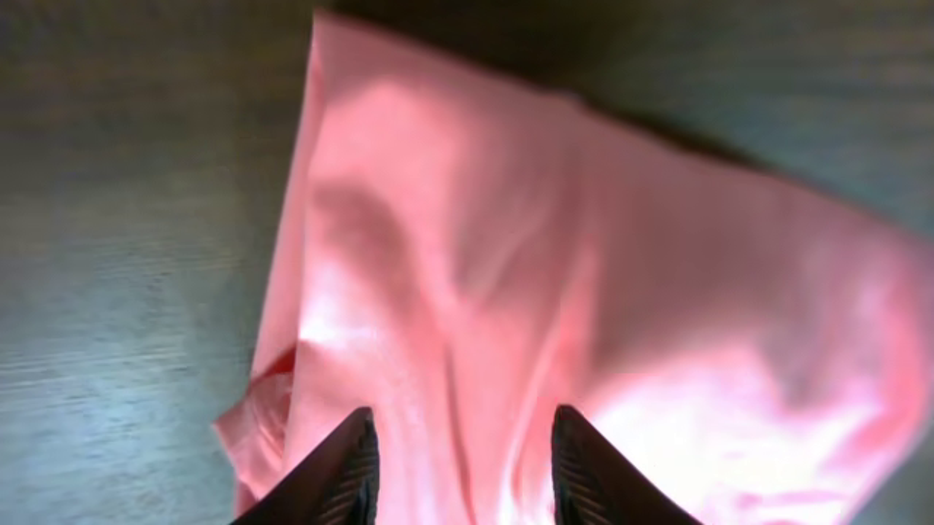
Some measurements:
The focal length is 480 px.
From the wrist camera view, how far is the pink fabric at (585, 292) from the fingertips?
=> ~79 mm
